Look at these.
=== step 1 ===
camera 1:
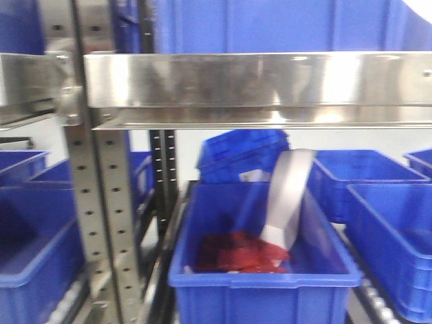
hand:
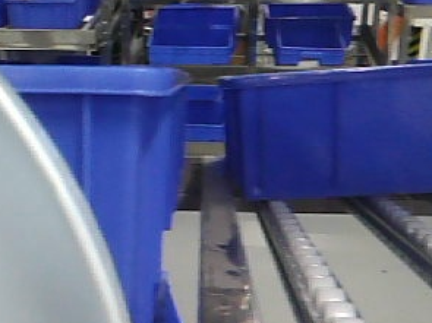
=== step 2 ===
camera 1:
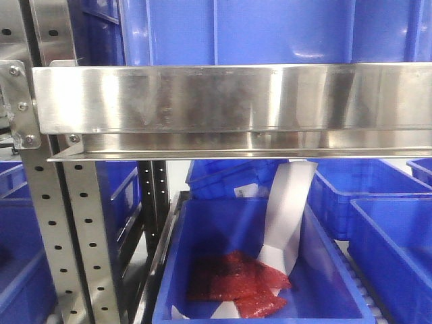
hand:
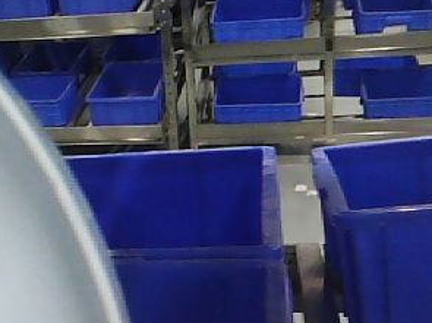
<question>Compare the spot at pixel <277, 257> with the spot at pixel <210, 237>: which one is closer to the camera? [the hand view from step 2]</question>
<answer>the spot at pixel <277, 257></answer>
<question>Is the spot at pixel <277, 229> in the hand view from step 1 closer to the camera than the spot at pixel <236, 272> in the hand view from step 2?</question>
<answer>nope</answer>
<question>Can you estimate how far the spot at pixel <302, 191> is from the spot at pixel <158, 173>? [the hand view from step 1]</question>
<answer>about 50.0 cm</answer>
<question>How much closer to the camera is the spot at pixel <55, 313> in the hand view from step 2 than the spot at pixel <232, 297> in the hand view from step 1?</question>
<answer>37.3 cm</answer>
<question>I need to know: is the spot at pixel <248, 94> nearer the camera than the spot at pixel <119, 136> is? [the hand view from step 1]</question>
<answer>nope</answer>
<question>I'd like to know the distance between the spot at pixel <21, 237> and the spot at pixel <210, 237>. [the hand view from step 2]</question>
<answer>about 97.3 cm</answer>
